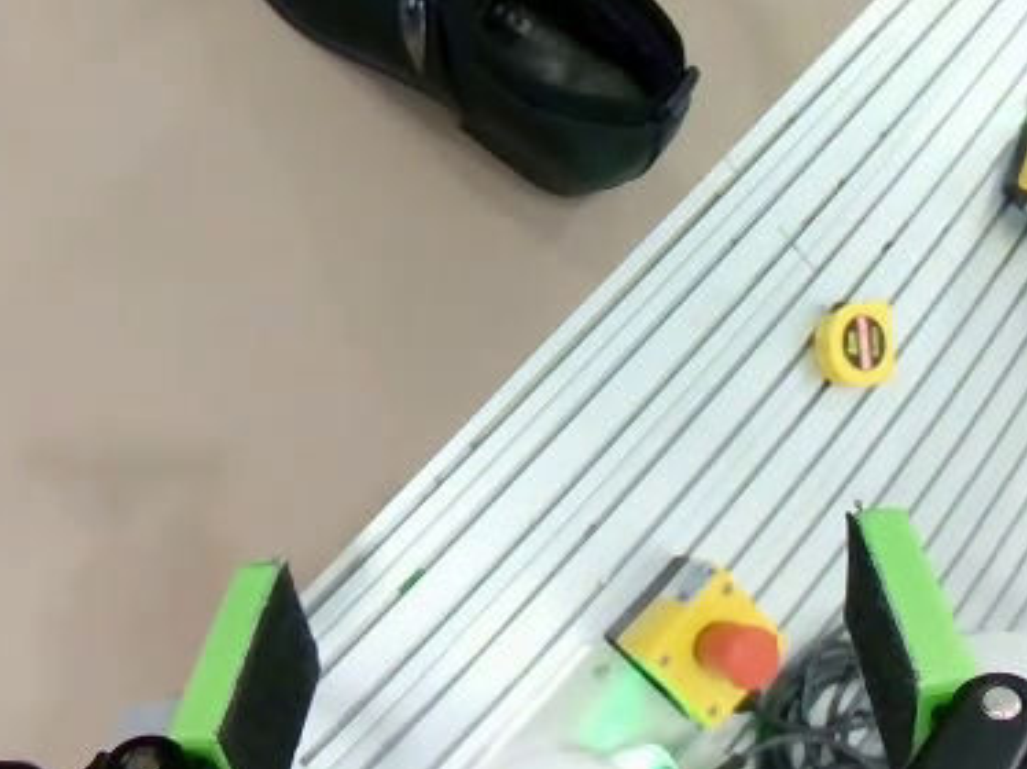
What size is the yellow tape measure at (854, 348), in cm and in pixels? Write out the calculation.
Actual span ≈ 5.9 cm
Edges: (854, 300), (854, 385)
Apparent span = 385 - 300 = 85 px
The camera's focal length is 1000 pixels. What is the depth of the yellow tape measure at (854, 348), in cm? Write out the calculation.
Depth = focal length · actual span / apparent span = 1000 · 5.9 / 85 = 69.4 cm
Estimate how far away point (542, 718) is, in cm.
57.2
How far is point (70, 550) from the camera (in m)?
0.371
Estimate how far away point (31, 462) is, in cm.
37.0
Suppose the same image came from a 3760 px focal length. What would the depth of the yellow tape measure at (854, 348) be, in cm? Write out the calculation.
Depth = focal length · actual span / apparent span = 3760 · 5.9 / 85 = 261.0 cm
